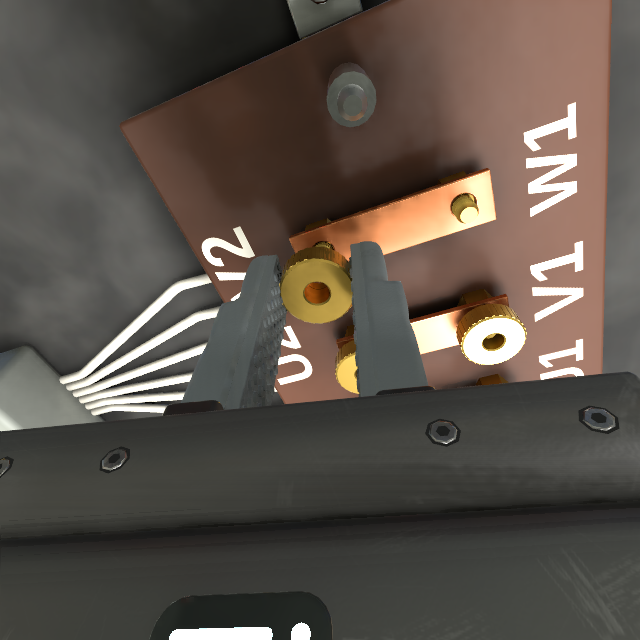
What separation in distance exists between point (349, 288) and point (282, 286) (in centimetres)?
2.3

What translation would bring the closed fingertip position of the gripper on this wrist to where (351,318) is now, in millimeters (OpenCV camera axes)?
(16, 17, 49)

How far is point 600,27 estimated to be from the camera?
0.434 ft

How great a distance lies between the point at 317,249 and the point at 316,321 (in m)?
0.026

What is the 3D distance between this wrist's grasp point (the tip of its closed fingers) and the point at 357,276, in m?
0.030

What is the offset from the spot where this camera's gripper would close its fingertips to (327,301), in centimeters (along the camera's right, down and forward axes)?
(0.3, 1.1, -0.9)

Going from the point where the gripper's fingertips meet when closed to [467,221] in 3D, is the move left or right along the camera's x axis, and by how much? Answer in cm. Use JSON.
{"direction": "right", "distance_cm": 5.4}

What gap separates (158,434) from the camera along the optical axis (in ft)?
0.222

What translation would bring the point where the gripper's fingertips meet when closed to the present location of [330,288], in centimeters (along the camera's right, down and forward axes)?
(0.4, 0.7, -1.2)

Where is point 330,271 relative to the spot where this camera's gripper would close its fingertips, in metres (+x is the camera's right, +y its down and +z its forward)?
(0.004, 0.001, -0.016)

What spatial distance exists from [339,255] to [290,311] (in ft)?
0.085

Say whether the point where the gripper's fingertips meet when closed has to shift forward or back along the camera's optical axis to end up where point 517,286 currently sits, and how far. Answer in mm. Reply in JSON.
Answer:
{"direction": "forward", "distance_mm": 37}

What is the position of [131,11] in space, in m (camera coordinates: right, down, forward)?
(-0.068, -0.112, 0.149)

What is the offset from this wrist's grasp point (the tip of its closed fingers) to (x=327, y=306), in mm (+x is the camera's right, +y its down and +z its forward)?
(3, 13, -8)

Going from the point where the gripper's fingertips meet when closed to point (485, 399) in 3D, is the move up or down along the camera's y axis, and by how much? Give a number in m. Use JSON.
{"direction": "down", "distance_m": 0.029}

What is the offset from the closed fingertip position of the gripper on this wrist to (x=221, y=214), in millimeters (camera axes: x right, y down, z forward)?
(-40, -27, 20)

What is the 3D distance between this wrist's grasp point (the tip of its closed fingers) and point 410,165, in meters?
0.056

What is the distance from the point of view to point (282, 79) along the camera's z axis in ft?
0.470

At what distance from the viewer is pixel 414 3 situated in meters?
0.130

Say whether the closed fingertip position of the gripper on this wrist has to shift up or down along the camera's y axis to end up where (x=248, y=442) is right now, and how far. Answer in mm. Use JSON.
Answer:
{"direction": "down", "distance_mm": 36}
